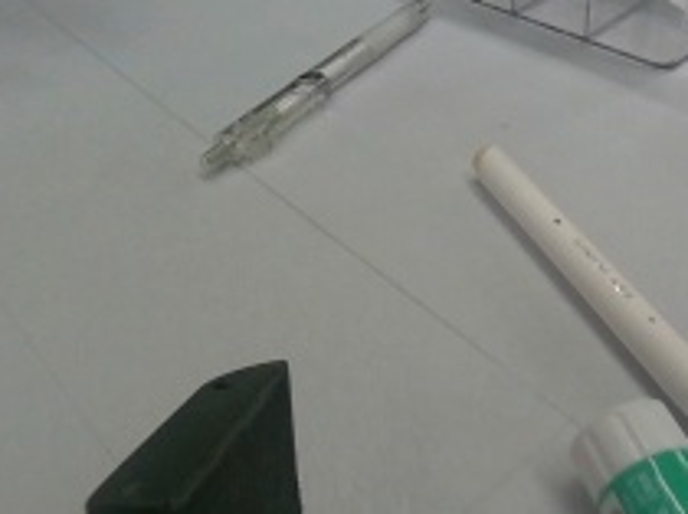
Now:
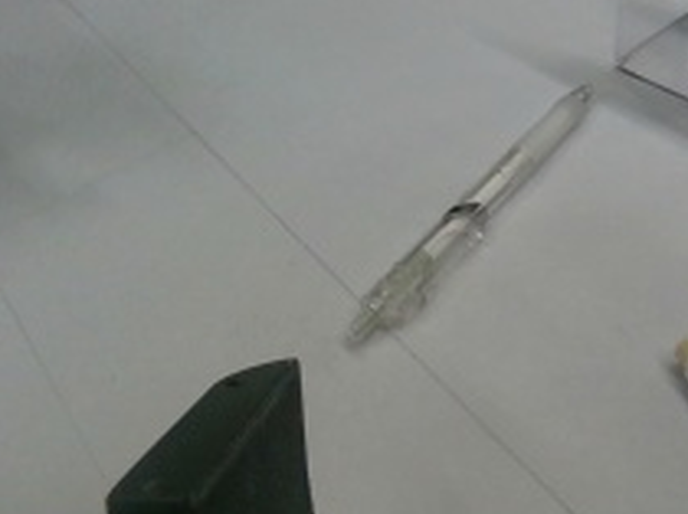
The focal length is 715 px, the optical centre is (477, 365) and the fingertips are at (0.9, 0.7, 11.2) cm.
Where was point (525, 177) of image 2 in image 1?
[367, 63]
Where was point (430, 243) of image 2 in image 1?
[279, 100]
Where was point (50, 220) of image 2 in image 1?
out of view
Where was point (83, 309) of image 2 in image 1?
out of view
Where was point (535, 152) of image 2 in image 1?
[376, 44]
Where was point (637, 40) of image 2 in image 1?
out of view
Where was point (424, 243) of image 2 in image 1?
[273, 99]
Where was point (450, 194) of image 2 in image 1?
[298, 71]
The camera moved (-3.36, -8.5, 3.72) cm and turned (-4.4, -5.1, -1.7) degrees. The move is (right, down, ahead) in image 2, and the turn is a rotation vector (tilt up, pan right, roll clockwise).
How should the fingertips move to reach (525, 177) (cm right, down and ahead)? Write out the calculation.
Same point in image 1: (367, 63)
Lens distortion: small
Corrected for the turn = (367, 63) rotated by (4.4, 5.1, 1.7) degrees = (439, -3)
Parallax in y = -3 − 177 = -180 px
Pixels from centre = -3 − 365 = -368 px
Depth = (focal length × move down − pixels from centre × move ahead) / parallax = (715 × (-8.5) − (-368) × 3.72) / (-180) = (-6077.5 − (-1368.96)) / (-180) = -4708.54 / (-180) = 26.2 cm
Right of the camera = (x − centre x) × depth / focal length = (525 − 477) × 26.2 / 715 = 1.8 cm
Down from the camera = (y − centre y) × depth / focal length = (177 − 365) × 26.2 / 715 = -6.9 cm
Offset = (right, down, depth) − fingertips = (1.8, -6.9, 26.2) − (0.9, 0.7, 11.2) = (0.9, -7.6, 15.0) cm
Between the fingers? no
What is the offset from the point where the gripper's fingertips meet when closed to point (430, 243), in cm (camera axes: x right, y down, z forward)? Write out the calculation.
Same point in image 1: (279, 100)
Lens distortion: small
Corrected for the turn = (279, 100) rotated by (4.4, 5.1, 1.7) degrees = (350, 37)
Parallax in y = 37 − 243 = -206 px
Pixels from centre = 37 − 365 = -328 px
Depth = (focal length × move down − pixels from centre × move ahead) / parallax = (715 × (-8.5) − (-328) × 3.72) / (-206) = (-6077.5 − (-1220.16)) / (-206) = -4857.34 / (-206) = 23.6 cm
Right of the camera = (x − centre x) × depth / focal length = (430 − 477) × 23.6 / 715 = -1.6 cm
Down from the camera = (y − centre y) × depth / focal length = (243 − 365) × 23.6 / 715 = -4.0 cm
Offset = (right, down, depth) − fingertips = (-1.6, -4.0, 23.6) − (0.9, 0.7, 11.2) = (-2.5, -4.7, 12.4) cm
Between the fingers? no
